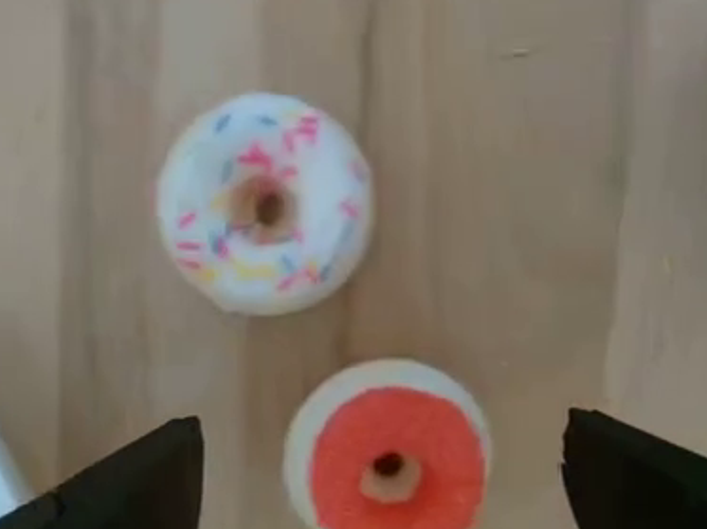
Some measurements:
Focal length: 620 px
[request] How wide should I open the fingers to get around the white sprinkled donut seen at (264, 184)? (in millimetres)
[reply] 49 mm
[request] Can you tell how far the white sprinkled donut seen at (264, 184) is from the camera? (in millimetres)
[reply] 139 mm
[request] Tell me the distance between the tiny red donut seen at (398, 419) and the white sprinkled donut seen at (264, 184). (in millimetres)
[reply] 62 mm
